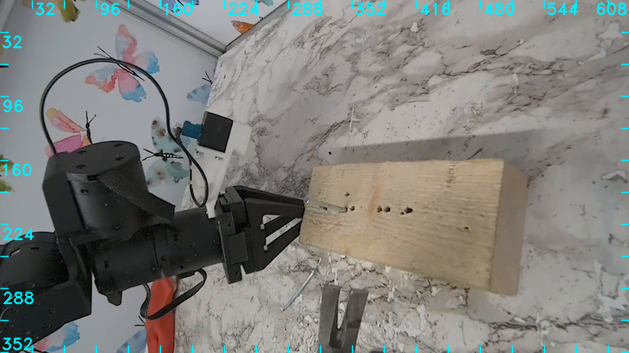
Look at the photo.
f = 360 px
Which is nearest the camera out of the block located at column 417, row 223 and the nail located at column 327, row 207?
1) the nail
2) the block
2

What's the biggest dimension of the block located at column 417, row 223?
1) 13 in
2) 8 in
2

